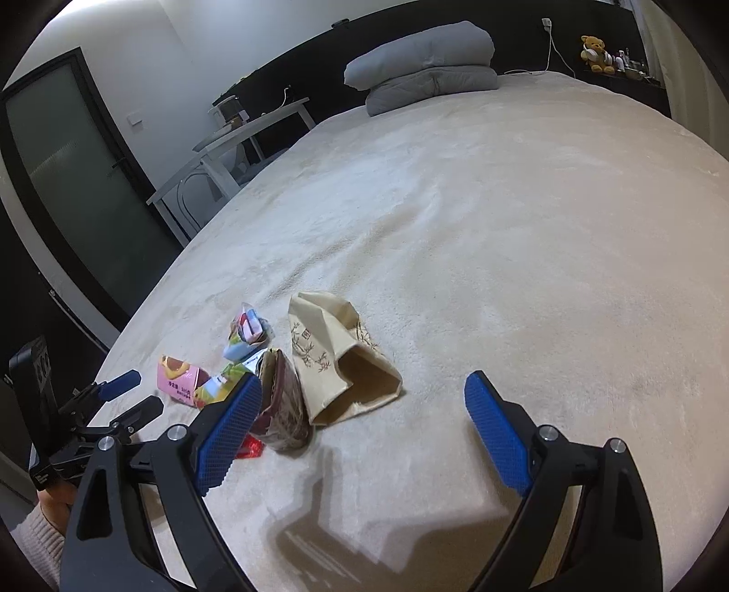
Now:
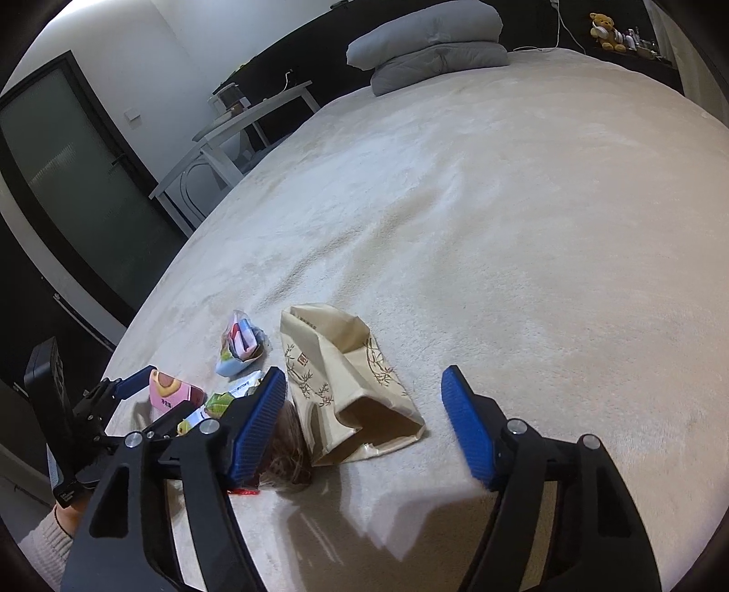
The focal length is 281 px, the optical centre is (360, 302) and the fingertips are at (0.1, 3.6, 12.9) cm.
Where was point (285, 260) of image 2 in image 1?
[287, 263]
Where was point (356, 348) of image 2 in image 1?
[348, 328]
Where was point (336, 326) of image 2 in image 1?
[334, 308]
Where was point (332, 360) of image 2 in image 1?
[336, 328]
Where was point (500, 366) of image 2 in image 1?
[462, 339]
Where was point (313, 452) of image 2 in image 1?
[311, 410]
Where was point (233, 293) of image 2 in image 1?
[238, 291]
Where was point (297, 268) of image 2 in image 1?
[297, 270]
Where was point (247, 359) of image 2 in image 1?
[253, 342]
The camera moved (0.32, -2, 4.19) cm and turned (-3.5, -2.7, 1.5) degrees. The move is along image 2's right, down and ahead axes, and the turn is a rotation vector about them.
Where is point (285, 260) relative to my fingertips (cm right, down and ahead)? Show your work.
In image 1: (287, 263)
Lens distortion: too large to triangulate
Depth by eye ≈ 27.0 cm
Right of the camera ≈ -7.5 cm
Down from the camera ≈ -4.1 cm
Offset = (right, down, depth) - fingertips = (-7.5, -4.1, 27.0) - (0.1, 3.6, 12.9) = (-7.6, -7.7, 14.1) cm
Between the fingers? no
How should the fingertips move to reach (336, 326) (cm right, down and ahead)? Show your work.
In image 1: (334, 308)
Lens distortion: small
Corrected for the turn = (334, 308) rotated by (3.5, 2.7, -1.5) degrees = (347, 291)
Disparity in y = 291 - 326 = -35 px
Pixels from centre = 291 - 302 = -11 px
Depth = (focal length × move down - pixels from centre × move ahead) / disparity = (281 × (-2) - (-11) × 4.19) / (-35) = (-562 - (-46.09)) / (-35) = -515.91 / (-35) = 14.7 cm
Right of the camera = (x - centre x) × depth / focal length = (336 - 360) × 14.7 / 281 = -1.3 cm
Down from the camera = (y - centre y) × depth / focal length = (326 - 302) × 14.7 / 281 = 1.3 cm
Offset = (right, down, depth) - fingertips = (-1.3, 1.3, 14.7) - (0.1, 3.6, 12.9) = (-1.4, -2.3, 1.8) cm
Between the fingers? no
